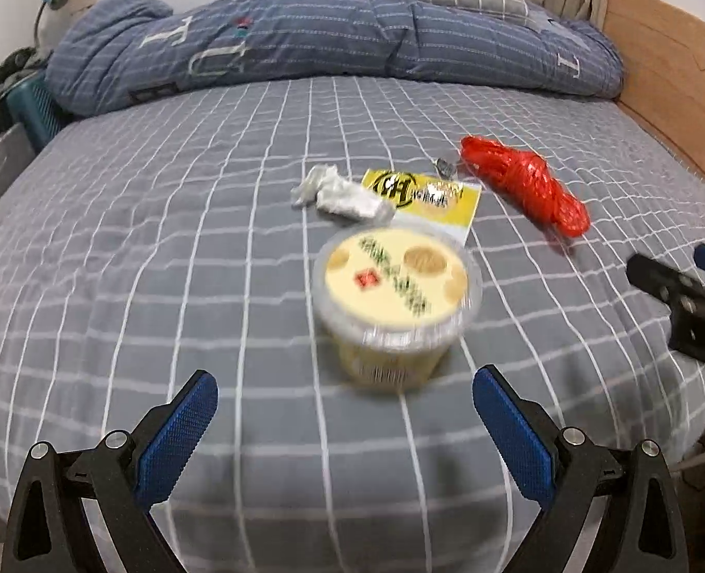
Could you work out the distance between the crumpled white tissue at column 336, row 195 and point column 280, row 93 (centimeters)? Tell me briefly. Answer: Estimated: 45.2 cm.
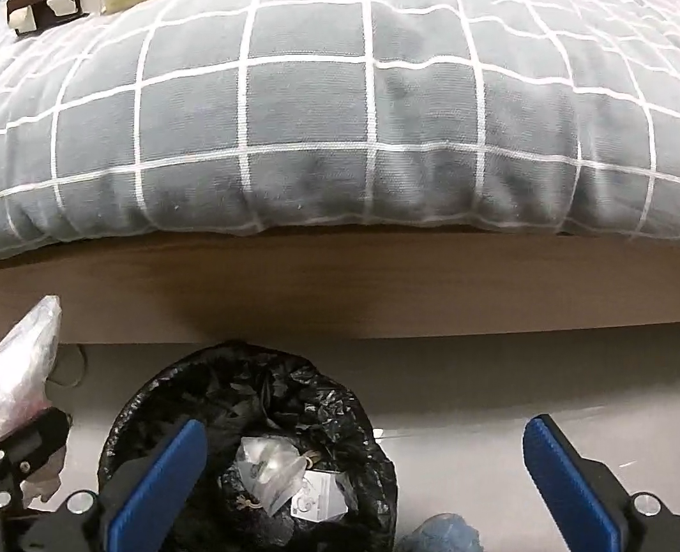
Could you work out the distance between the trash bin at column 248, row 490 and point column 352, row 261 (centimeters)? Tell me briefly. Answer: Estimated: 41.0 cm.
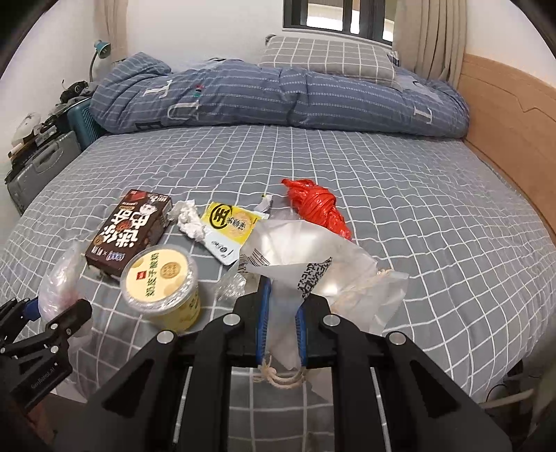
Could you work out the distance between the crumpled tissue at column 187, row 219 and the yellow wrapper at column 229, row 226 (centimeters)? Tell me briefly. Answer: Estimated: 6.7 cm.
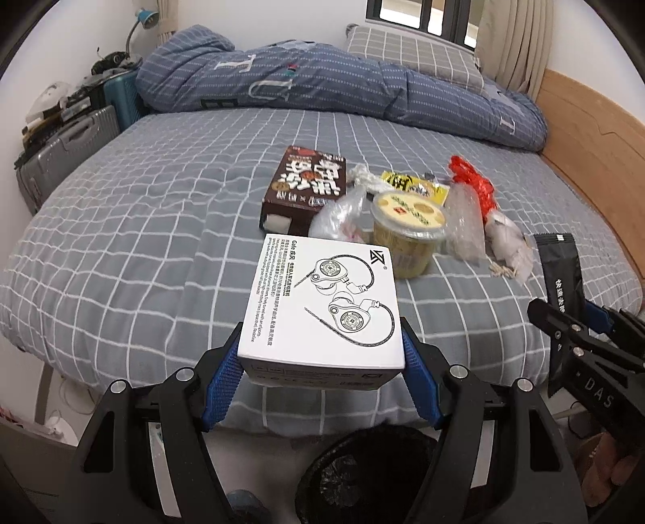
Could you work out the distance between the grey checked bed at column 141, row 242 and the rolled blue quilt at column 342, row 93 (centimeters)? Tell me briefly. Answer: Estimated: 74.3 cm.
